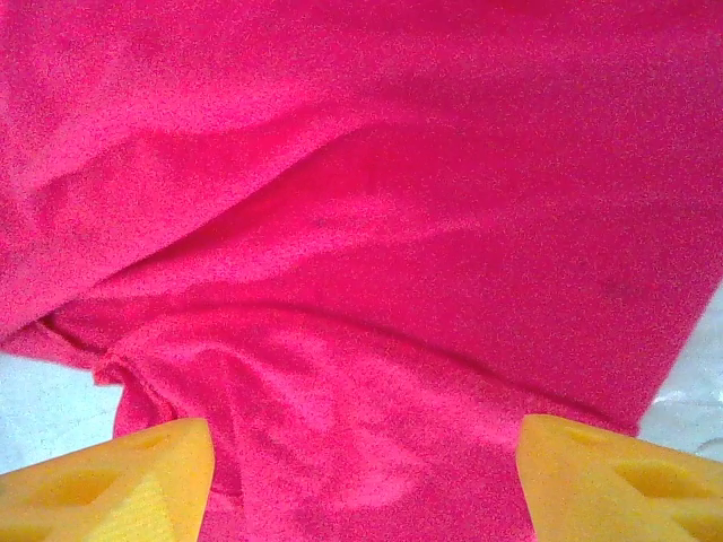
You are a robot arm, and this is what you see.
Which has the larger distance to the camera, the spot at (51, 484) or the spot at (349, 309)?
A) the spot at (51, 484) B) the spot at (349, 309)

B

Determine whether the spot at (676, 191) is located at a distance greater than 5 cm from the camera.
A) No B) Yes

B

Distance from camera: which is greater, the spot at (682, 61) or the spot at (271, 377)?
A) the spot at (271, 377) B) the spot at (682, 61)

A

From where the camera sits, does the spot at (121, 374) lie nearer than the spot at (106, 41)?
A) No B) Yes

A

